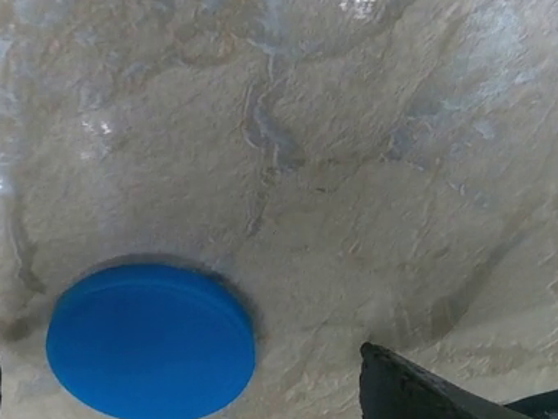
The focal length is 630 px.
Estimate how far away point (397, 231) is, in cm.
12.9
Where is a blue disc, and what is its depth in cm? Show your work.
Location: (150, 341)
Opposite edges: (46, 343), (255, 343)
Span in pixels = 255 - 46 = 209 px
Actual span ≈ 4.9 cm
Distance from the camera = focal length · actual span / span in pixels = 630 · 4.9 / 209 = 14.8 cm
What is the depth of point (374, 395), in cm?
13.6
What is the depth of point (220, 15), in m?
0.10
